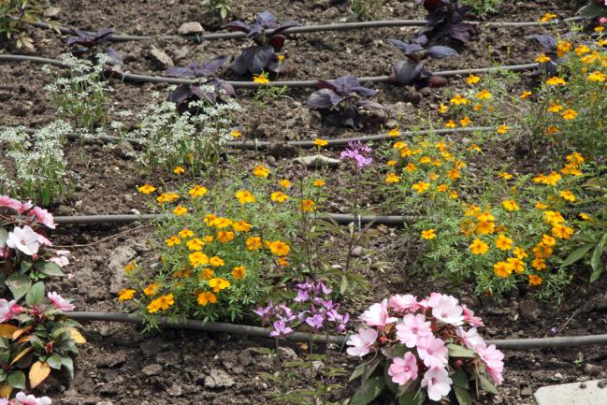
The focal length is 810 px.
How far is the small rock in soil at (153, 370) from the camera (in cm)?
316.6
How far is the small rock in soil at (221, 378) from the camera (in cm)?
310.5
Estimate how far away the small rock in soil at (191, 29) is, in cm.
540.2
